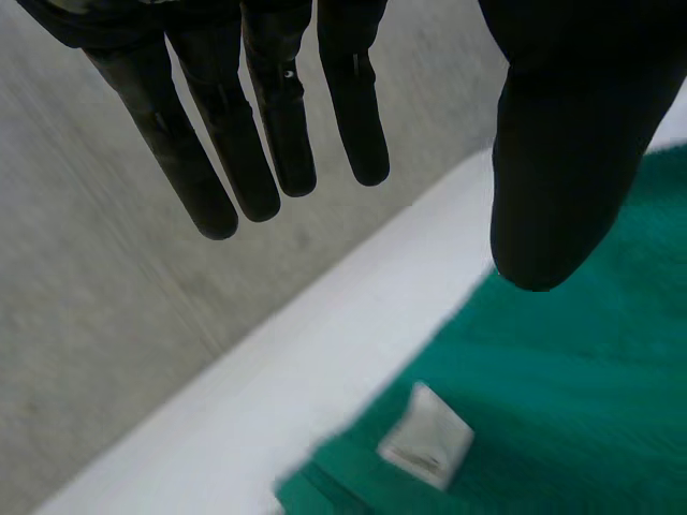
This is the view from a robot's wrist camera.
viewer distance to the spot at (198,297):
60.9 cm
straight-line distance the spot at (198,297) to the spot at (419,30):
70.4 cm
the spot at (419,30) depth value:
87.7 cm
